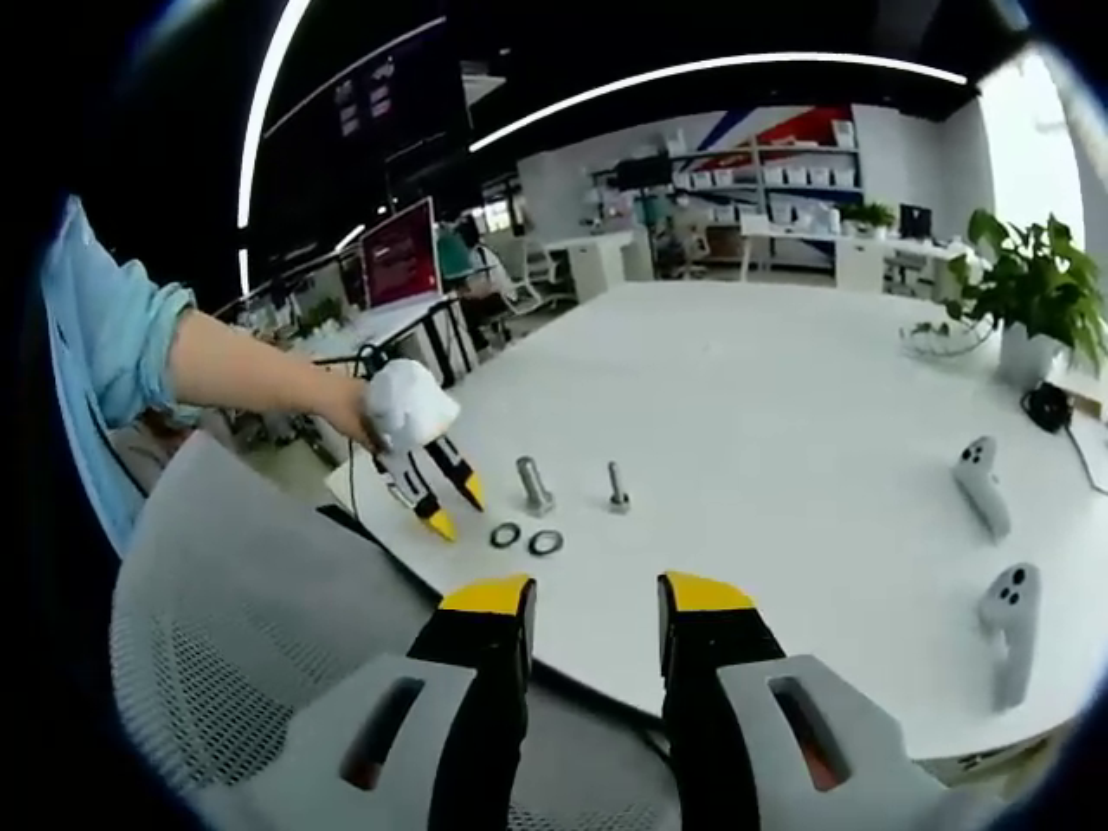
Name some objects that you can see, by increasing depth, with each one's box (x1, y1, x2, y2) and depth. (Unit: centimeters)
1. metal washer: [528, 530, 564, 556]; 35.3 cm
2. metal bolt: [608, 461, 630, 514]; 36.1 cm
3. metal washer: [490, 521, 523, 549]; 37.1 cm
4. metal bolt: [516, 457, 554, 516]; 38.3 cm
5. white desk: [355, 282, 1108, 760]; 39.7 cm
6. red display screen: [362, 199, 440, 308]; 82.3 cm
7. white desk: [739, 225, 966, 293]; 210.8 cm
8. black computer monitor: [615, 154, 672, 190]; 375.3 cm
9. white desk: [544, 230, 634, 303]; 398.0 cm

